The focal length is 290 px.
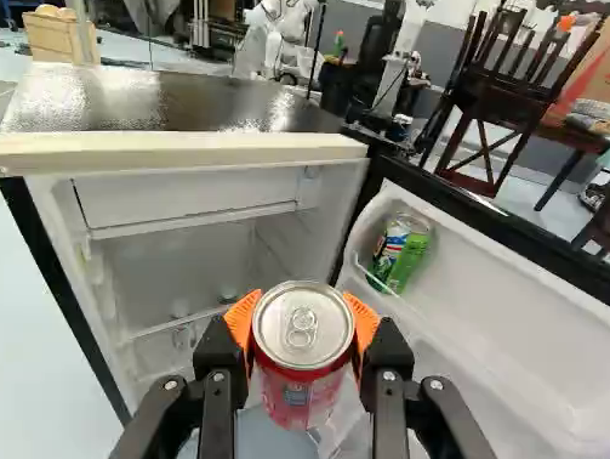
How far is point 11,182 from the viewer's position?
0.893ft

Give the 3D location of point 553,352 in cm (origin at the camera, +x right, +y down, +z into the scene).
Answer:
(29.5, 14.6, 32.5)

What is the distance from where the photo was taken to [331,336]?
0.155 m

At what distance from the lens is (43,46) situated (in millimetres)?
2829

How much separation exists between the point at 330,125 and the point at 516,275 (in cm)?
35.2

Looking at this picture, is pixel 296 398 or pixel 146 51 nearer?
pixel 296 398

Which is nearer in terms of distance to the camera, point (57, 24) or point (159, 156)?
point (159, 156)

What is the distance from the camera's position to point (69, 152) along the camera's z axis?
279 mm

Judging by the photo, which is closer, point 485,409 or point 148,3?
point 485,409

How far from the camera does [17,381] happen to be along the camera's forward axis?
0.774 metres

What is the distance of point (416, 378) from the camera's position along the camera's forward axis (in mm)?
436

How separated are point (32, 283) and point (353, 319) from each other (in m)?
1.391

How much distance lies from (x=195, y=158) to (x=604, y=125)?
278.8cm

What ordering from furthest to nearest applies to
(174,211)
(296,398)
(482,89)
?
(482,89), (174,211), (296,398)

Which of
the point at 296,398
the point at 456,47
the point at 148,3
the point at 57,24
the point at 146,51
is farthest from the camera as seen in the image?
the point at 148,3

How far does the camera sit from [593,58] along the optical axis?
195.1cm

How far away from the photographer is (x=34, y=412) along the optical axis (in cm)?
72.0

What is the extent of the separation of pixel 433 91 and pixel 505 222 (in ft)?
10.310

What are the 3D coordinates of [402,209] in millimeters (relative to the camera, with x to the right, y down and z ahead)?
(143, -28, 431)

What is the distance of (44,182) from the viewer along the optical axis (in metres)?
0.287

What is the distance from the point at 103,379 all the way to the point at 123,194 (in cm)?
33.4

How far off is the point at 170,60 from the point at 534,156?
517.1 cm

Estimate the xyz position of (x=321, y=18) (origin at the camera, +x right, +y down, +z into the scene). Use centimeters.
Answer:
(11.8, -143.1, 212.1)
